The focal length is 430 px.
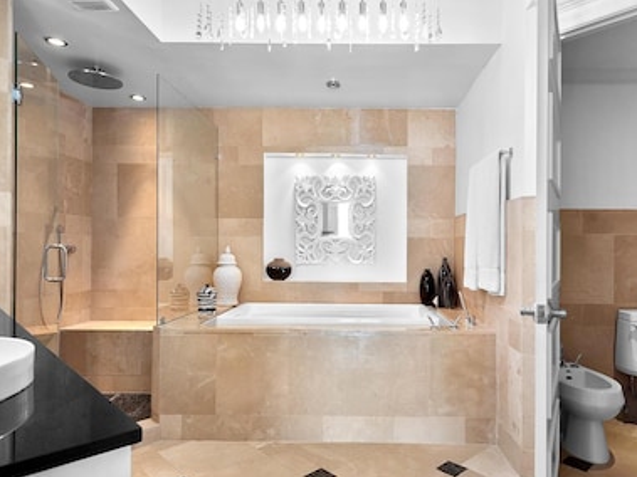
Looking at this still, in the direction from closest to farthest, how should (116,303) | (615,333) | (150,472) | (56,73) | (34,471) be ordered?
1. (34,471)
2. (150,472)
3. (615,333)
4. (56,73)
5. (116,303)

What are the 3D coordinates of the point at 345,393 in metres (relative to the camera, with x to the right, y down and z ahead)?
(0.17, 0.89, 2.46)

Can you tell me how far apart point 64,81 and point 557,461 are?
3775 mm

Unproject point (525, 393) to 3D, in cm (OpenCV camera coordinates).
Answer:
(101, 75, 199)

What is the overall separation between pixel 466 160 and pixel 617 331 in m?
1.54

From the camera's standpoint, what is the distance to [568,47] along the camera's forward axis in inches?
90.9

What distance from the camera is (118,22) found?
7.90 ft

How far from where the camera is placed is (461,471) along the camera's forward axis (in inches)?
82.7

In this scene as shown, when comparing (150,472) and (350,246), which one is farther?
(350,246)

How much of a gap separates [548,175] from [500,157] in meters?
1.03

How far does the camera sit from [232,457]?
2.34 meters

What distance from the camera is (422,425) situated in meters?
2.40

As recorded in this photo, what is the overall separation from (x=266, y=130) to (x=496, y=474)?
2.93 metres

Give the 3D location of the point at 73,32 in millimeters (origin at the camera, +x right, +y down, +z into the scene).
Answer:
(-1333, -1137, 2553)

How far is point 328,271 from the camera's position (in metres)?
3.63

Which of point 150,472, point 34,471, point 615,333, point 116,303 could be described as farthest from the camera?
point 116,303

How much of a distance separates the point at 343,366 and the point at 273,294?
1329 mm

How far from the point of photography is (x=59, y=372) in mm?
943

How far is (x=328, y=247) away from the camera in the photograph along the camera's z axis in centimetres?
362

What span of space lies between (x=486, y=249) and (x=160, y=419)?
2124 mm

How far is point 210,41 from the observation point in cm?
254

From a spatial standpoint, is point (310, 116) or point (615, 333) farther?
point (310, 116)
